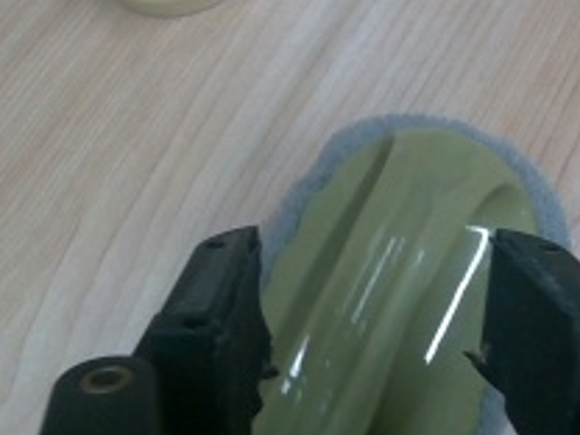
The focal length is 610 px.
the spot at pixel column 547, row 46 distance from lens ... 201 millimetres
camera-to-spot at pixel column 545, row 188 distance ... 184 millimetres
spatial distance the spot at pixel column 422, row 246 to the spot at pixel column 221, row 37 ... 123 millimetres
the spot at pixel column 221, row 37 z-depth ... 223 millimetres
